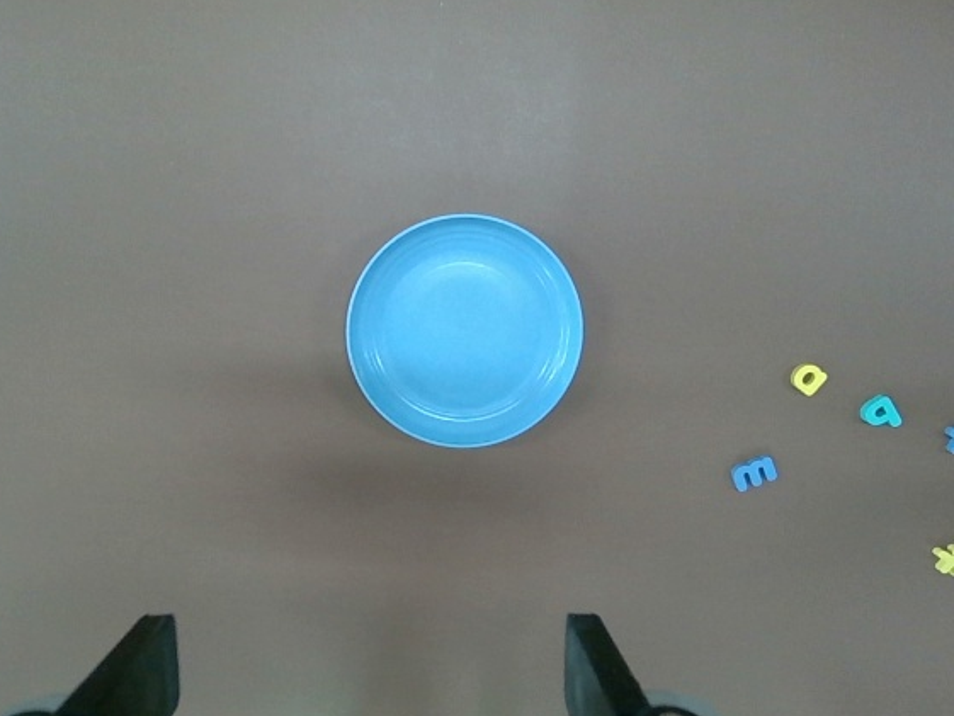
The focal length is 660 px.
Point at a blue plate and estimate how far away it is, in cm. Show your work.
Pixel: (465, 322)
Edges: (347, 330), (582, 330)
Span in the image = 582 - 347 = 235 px
Physical span: about 19.6 cm
Distance from the camera = focal length * physical span / span in the image = 660 * 19.6 / 235 = 55.0 cm
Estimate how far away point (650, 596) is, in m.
0.628
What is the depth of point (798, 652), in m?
0.639
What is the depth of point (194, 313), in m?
0.577
